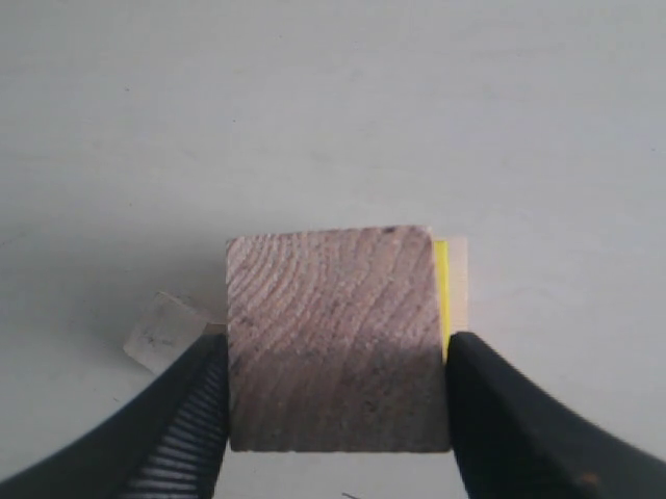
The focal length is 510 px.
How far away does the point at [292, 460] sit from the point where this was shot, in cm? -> About 7.0 cm from the camera.
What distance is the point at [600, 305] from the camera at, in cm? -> Depth: 28.8 cm.
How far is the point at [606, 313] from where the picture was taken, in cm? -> Depth: 28.6 cm.
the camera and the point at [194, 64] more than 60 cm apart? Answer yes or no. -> no
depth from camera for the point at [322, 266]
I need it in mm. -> 112 mm or so.
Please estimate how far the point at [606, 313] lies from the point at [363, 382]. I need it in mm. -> Just about 244 mm.
